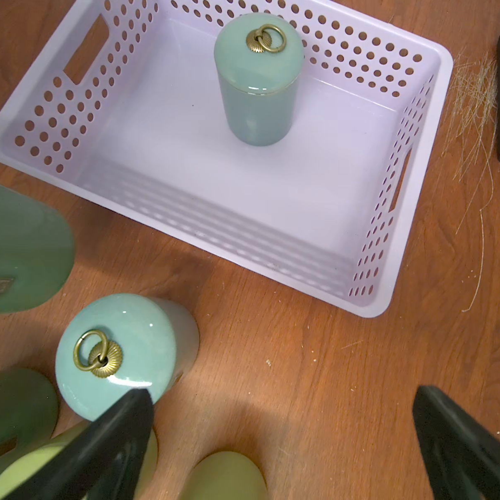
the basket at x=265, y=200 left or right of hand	left
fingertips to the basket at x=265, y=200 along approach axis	233mm
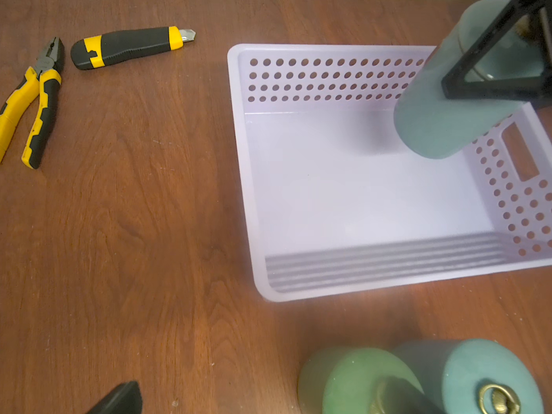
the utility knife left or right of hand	left
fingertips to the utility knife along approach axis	355mm
